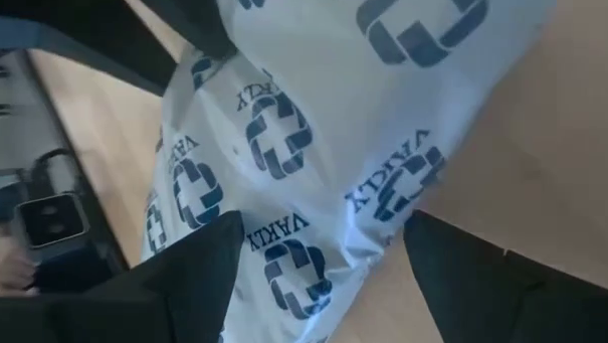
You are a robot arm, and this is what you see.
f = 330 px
### What's the depth to the packet at pixel (360, 112)? Use a full sentence.
The estimated depth of the packet at pixel (360, 112) from the camera is 0.083 m.

### How far is pixel (332, 293) from where the picture was taken? Use a full sentence.
Pixel (332, 293) is at a depth of 0.096 m.

### What's the depth of pixel (391, 112) in this frame? Use a full sentence.
Pixel (391, 112) appears at a camera distance of 0.082 m.

